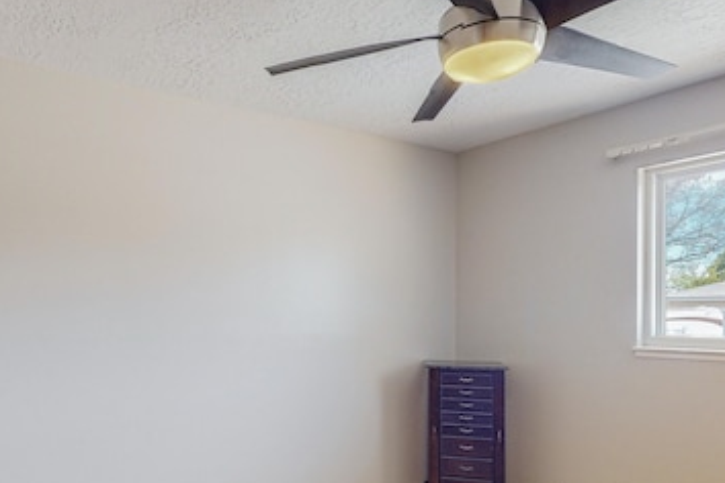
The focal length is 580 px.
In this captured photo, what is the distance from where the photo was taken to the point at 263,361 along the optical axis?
10.1 ft

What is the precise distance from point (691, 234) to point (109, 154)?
9.48 feet

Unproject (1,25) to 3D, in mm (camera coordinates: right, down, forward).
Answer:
(-1375, -813, 2166)

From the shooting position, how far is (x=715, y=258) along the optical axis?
310 centimetres

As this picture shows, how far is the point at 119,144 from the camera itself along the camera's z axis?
8.81 ft

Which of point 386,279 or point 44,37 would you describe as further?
point 386,279

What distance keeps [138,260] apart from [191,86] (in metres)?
0.87

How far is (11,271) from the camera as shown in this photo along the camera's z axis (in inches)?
90.9

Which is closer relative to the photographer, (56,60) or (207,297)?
(56,60)

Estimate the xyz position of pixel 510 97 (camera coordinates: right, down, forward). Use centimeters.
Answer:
(71, -70, 315)

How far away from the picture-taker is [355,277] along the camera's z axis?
357cm

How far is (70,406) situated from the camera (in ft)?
7.85

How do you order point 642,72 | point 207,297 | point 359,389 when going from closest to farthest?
1. point 642,72
2. point 207,297
3. point 359,389

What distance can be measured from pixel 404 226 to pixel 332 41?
1.64 m

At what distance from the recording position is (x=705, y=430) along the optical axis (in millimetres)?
2866

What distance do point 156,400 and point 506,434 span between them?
216 cm

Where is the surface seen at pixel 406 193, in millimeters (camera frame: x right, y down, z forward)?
(259, -289, 3894)

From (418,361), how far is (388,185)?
115 centimetres

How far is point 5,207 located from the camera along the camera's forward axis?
233 cm

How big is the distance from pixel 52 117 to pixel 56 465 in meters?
1.54

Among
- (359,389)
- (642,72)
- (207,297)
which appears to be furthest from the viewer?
(359,389)

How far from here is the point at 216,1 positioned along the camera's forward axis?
2114 mm
